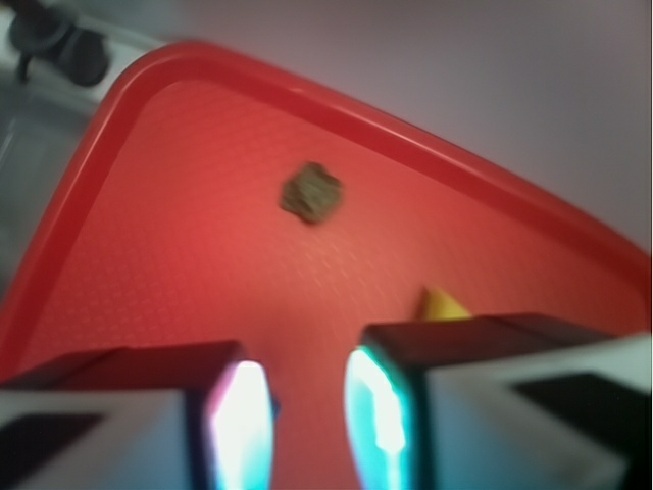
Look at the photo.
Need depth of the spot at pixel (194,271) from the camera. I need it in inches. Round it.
It's roughly 8 inches from the lens.
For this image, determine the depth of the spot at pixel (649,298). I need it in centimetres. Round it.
The depth is 21 centimetres.
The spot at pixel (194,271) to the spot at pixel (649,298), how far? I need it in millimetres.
They're about 312 millimetres apart.
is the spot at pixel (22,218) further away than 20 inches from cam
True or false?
false
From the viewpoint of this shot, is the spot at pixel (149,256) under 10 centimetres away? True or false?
false
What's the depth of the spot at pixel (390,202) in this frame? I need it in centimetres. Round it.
Approximately 22 centimetres.
